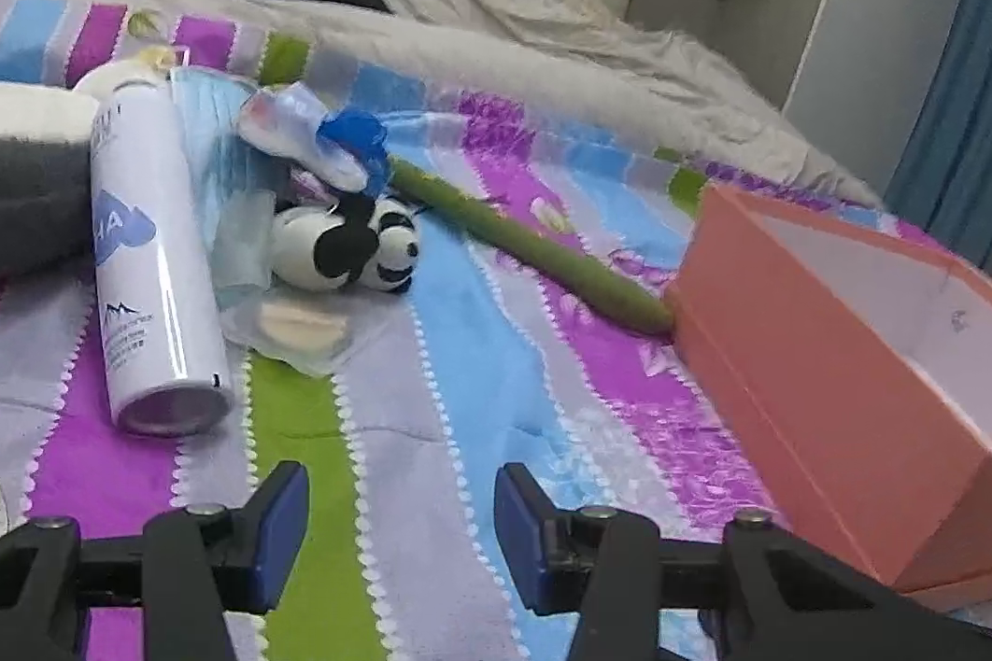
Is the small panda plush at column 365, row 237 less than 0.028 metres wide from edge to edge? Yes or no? No.
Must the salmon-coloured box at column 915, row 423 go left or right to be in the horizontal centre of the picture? left
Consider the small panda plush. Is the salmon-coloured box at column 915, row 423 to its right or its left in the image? right
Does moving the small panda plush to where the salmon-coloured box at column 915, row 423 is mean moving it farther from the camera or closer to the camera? closer
